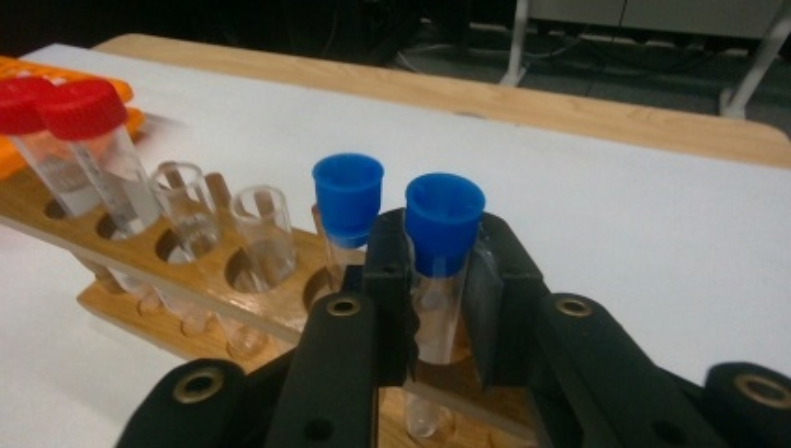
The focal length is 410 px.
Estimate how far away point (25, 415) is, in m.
0.19
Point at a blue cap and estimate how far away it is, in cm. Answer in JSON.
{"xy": [437, 247], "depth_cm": 7.7}
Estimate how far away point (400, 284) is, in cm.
7.1
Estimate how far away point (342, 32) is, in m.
1.51
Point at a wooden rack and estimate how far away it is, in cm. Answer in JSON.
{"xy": [278, 320], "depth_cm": 11.3}
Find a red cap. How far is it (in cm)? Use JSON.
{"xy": [81, 111], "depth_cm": 11.5}
